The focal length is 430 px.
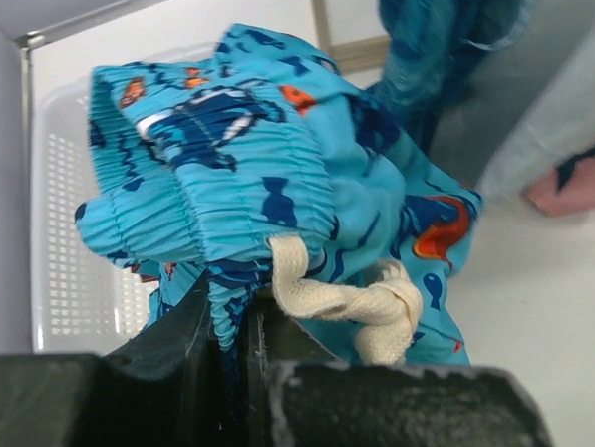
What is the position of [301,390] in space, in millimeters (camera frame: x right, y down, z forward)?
(0, 13, 32)

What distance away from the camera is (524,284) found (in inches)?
18.67

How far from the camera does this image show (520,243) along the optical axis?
48.6 centimetres

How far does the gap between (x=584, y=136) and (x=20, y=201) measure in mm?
671

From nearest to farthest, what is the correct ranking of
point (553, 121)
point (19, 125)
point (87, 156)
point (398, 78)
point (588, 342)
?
point (553, 121), point (398, 78), point (588, 342), point (87, 156), point (19, 125)

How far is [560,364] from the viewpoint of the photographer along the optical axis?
45.0cm

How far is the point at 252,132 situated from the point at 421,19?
0.529ft

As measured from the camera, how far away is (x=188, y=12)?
635mm

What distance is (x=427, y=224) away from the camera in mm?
163

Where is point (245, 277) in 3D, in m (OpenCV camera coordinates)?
(-0.012, 0.012, 0.098)

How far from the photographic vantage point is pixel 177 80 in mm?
122

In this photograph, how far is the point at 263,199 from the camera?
0.329ft

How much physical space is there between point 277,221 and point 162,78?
0.059 metres

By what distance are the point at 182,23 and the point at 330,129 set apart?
607 mm

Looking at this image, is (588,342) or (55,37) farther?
(55,37)

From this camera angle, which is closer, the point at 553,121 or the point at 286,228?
the point at 286,228

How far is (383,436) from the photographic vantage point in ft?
0.101

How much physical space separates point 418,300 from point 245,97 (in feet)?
0.249

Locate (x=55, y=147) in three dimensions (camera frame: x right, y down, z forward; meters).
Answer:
(-0.303, -0.096, 0.512)

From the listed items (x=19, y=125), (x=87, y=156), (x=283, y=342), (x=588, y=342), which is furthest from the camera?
(x=19, y=125)

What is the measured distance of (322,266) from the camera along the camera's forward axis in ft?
0.379

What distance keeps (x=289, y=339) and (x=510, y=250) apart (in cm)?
46.1

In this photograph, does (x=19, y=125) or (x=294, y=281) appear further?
(x=19, y=125)
